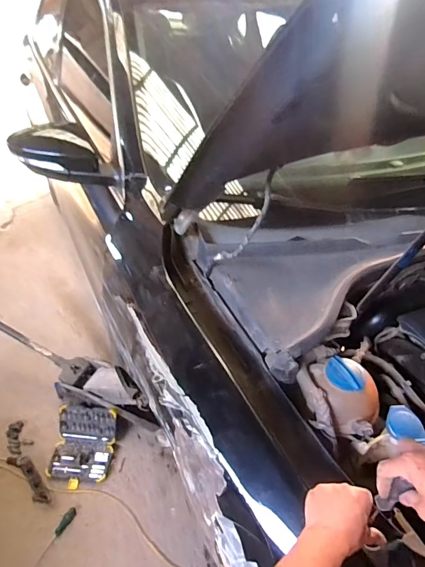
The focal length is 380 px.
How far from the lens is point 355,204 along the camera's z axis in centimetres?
110.8

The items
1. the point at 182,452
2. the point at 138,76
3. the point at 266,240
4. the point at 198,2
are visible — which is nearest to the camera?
the point at 182,452

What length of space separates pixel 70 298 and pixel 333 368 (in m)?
2.150

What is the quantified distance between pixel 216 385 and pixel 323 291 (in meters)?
0.348

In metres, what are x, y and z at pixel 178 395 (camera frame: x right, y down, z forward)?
(-0.061, 0.207, 0.689)

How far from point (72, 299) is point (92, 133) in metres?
0.998

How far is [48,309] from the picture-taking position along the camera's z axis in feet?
8.032

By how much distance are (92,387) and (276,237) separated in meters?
1.176

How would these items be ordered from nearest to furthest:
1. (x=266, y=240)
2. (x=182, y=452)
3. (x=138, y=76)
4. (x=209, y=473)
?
(x=209, y=473) < (x=182, y=452) < (x=266, y=240) < (x=138, y=76)

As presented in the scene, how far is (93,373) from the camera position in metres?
1.836

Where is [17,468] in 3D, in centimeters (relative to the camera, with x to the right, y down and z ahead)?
(-81.0, 77.6, 156.9)

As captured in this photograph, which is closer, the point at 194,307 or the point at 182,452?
the point at 182,452

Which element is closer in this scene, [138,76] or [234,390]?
[234,390]

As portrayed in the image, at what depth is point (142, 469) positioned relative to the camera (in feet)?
5.087

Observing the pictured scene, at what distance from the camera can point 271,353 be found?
0.752 meters

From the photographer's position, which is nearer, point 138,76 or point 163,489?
point 163,489

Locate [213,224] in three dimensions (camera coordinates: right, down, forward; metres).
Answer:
(0.006, -0.146, 1.015)

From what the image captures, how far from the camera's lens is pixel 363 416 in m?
0.691

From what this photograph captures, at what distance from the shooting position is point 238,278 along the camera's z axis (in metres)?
0.872

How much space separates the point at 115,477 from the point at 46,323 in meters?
1.163

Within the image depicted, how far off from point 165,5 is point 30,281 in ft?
5.946

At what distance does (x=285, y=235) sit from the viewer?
0.978 m

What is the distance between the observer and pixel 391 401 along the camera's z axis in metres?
0.814
